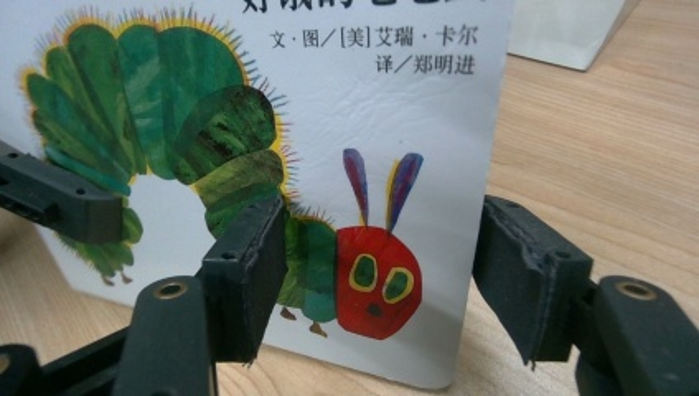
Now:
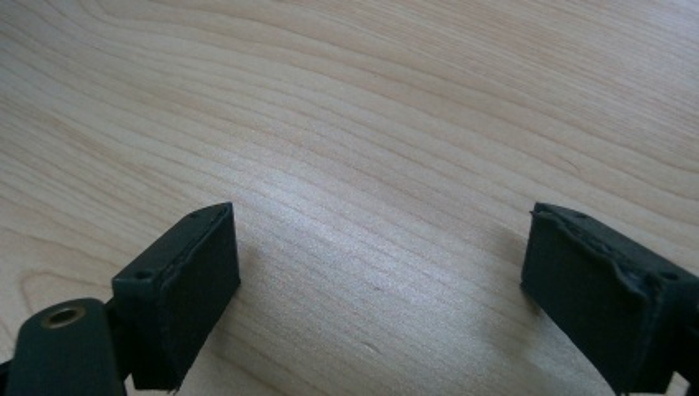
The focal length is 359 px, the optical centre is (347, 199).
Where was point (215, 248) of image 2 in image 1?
on the gripper
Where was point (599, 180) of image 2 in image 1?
out of view
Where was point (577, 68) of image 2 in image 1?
out of view
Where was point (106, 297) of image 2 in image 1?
on the gripper
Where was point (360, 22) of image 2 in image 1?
[584, 188]
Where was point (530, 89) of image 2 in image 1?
out of view
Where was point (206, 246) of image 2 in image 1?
on the gripper
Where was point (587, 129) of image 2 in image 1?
out of view
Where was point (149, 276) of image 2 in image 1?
on the gripper
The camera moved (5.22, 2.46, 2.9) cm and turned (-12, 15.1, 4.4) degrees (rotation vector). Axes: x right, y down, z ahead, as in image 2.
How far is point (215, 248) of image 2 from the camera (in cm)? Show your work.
In image 1: it moves with the camera, so can't triangulate
Estimated depth ≈ 7.9 cm
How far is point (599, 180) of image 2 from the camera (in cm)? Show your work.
In image 1: out of view, so can't triangulate
Estimated depth ≈ 11.3 cm
